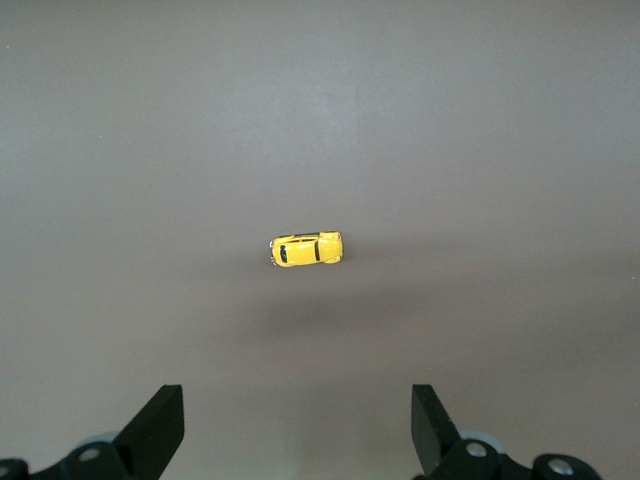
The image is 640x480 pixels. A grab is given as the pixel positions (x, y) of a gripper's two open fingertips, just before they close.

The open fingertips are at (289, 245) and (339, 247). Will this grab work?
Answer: No

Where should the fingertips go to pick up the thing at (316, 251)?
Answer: [[305, 228], [309, 267]]

